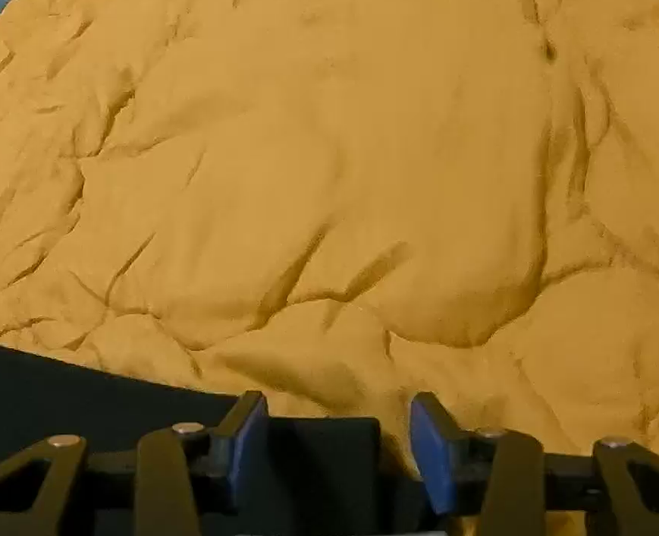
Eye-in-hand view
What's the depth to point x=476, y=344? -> 169 millimetres
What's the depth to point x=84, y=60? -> 558 millimetres
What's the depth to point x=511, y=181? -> 193 millimetres
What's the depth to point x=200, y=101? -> 349 millimetres
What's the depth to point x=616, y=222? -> 171 millimetres
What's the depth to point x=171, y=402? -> 180 millimetres
